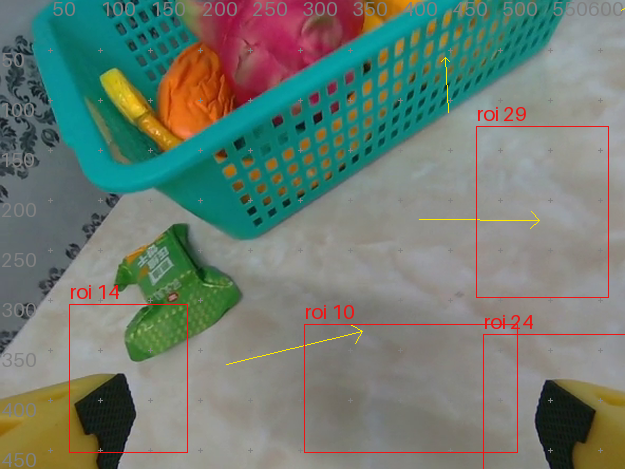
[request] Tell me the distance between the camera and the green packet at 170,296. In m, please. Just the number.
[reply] 0.244
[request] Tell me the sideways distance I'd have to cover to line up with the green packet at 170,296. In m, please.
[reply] 0.096 to the left
